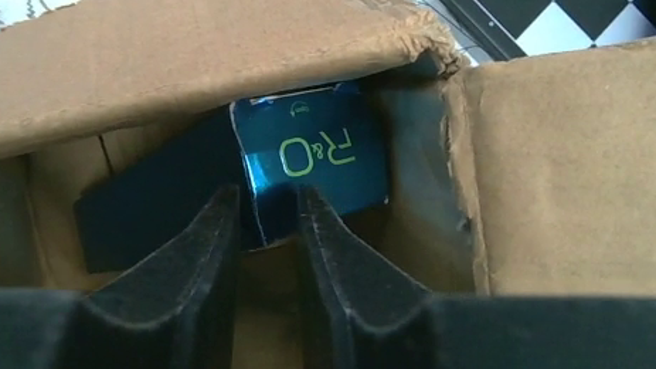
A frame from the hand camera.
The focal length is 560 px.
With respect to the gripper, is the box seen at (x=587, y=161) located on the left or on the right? Right!
